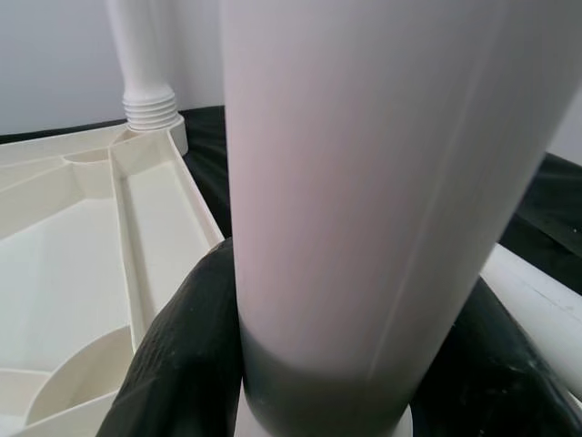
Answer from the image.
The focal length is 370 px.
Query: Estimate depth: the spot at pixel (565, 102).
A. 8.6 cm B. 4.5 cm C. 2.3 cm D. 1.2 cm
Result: B
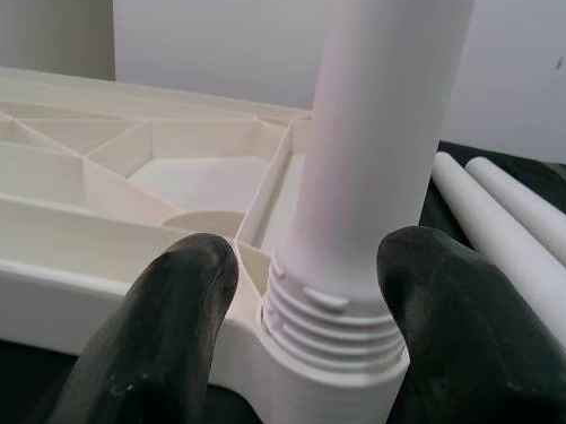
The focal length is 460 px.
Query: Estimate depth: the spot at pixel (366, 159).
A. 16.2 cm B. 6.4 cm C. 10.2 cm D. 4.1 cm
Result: C
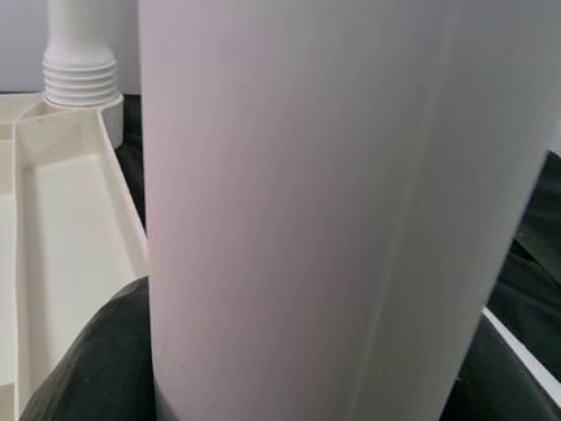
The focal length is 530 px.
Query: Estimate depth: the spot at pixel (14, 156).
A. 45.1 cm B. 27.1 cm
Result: B
